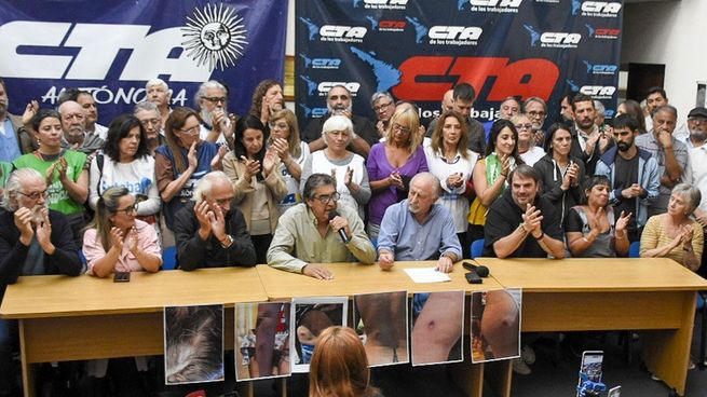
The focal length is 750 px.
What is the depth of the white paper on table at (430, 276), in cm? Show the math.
Edges: (407, 275), (447, 274)
Real size across the line of sight ≈ 22.3 cm
Size in pixels = √((447 - 407)² + (275 - 274)²) = 40 px
Distance from the camera = focal length · real size / size in pixels = 750 · 22.3 / 40 = 418.1 cm
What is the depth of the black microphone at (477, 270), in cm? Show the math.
Edges: (462, 266), (489, 272)
Real size across the line of sight ≈ 15.3 cm
Size in pixels = √((489 - 462)² + (272 - 266)²) = 28 px
Distance from the camera = focal length · real size / size in pixels = 750 · 15.3 / 28 = 409.8 cm
